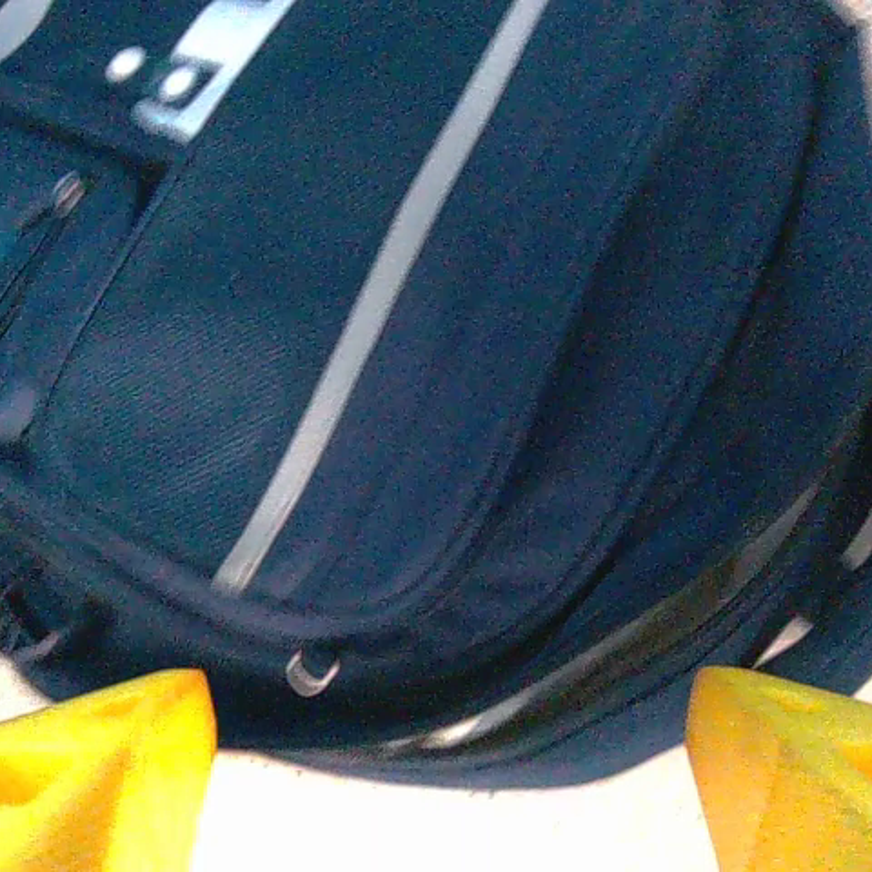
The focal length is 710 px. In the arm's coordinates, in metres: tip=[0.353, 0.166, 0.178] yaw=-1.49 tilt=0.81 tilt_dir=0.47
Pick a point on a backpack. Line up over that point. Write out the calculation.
Backpack: at (429, 373)
Going straight down, the gripper lands at: (585, 678)
Offset right in the image ≈ -0.036 m
Offset up in the image ≈ 0.081 m
Image right, in the arm's axes = (cos(yaw), sin(yaw)) = (cos(-1.49), sin(-1.49)) = (0.081, -0.997)
Image up, in the arm's axes = (-sin(yaw), cos(yaw)) = (0.997, 0.081)
Move = offset right × image right + offset up × image up = -0.036 × (0.081, -0.997) + 0.081 × (0.997, 0.081) = (0.078, 0.042) m
Target = tip + move = (0.353, 0.166) + (0.078, 0.042) = (0.431, 0.208) m
Distance to move = √(0.078² + 0.042²) = 0.089 m
Lined up already (within 0.02 m)? 0.089 ≥ 0.02, so no
